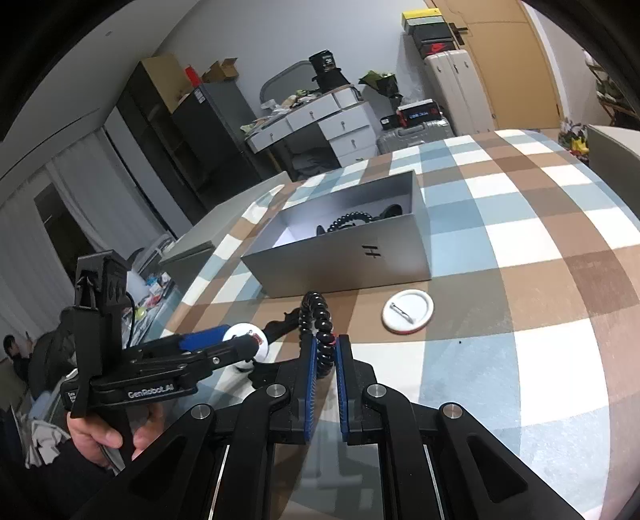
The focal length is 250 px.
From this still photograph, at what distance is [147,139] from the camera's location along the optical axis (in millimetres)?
1887

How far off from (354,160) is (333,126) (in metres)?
0.30

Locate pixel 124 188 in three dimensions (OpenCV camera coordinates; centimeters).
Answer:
(-272.1, -120.2, 231.5)

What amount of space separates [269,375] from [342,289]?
104 millimetres

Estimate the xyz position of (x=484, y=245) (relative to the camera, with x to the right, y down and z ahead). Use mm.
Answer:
(144, -30, 190)

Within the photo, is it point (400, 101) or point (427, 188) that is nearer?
point (427, 188)

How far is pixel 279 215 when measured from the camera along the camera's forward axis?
31.3cm

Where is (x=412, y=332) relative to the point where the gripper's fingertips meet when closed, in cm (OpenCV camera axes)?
(6.0, 0.3, 3.7)

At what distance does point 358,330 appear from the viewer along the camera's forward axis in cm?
19.3

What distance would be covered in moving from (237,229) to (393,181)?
0.40m

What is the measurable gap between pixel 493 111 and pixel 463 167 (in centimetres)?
193.7

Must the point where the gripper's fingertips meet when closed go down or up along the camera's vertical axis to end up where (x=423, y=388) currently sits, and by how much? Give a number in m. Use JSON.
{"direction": "down", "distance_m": 0.031}

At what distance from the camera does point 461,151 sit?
0.37 meters

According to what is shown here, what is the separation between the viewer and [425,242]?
0.611 feet

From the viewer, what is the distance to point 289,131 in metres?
1.58

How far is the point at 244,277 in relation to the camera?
0.37m

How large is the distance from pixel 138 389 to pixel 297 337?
0.14 m

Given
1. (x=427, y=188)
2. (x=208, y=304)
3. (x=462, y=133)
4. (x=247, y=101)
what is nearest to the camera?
(x=427, y=188)

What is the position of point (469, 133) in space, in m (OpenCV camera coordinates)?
(0.909, -0.923, 1.175)

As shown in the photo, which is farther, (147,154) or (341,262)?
(147,154)

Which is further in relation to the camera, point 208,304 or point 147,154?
point 147,154

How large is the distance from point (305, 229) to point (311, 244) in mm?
118

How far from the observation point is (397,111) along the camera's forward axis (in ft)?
3.82

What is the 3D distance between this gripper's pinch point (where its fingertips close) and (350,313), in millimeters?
84

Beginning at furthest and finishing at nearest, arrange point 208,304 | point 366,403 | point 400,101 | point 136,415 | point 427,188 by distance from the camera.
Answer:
point 400,101 → point 208,304 → point 427,188 → point 136,415 → point 366,403

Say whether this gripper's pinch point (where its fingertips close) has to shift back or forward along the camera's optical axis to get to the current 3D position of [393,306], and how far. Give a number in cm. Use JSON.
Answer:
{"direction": "forward", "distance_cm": 5.8}

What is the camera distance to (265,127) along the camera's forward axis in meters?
1.61
